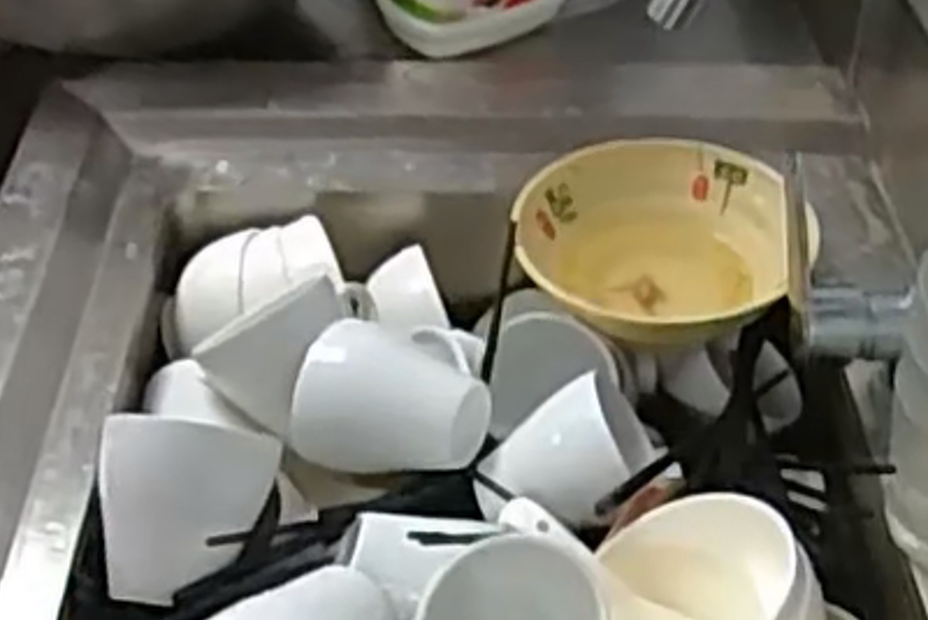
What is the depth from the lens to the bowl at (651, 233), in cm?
85.1
